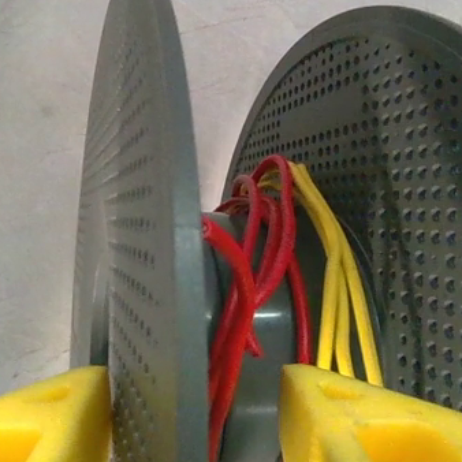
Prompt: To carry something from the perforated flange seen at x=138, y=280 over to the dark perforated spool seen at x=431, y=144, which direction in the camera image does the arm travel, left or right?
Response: right

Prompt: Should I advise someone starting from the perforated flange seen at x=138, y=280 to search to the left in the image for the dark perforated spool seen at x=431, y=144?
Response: no

